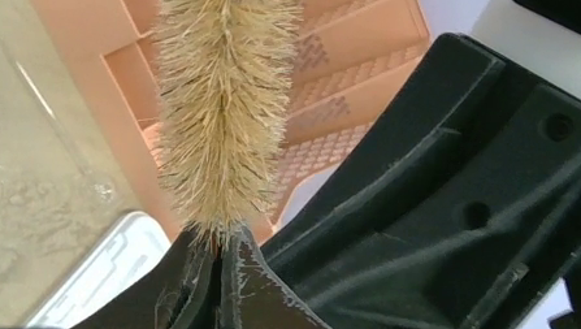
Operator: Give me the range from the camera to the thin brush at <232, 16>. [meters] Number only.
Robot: 0.101
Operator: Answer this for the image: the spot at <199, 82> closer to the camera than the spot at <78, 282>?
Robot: yes
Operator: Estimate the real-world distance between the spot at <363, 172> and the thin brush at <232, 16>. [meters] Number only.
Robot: 0.083
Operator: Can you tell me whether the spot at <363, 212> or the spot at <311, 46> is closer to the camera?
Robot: spot at <363, 212>
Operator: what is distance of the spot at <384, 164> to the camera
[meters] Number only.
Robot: 0.172
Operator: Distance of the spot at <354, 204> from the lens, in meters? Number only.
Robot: 0.168
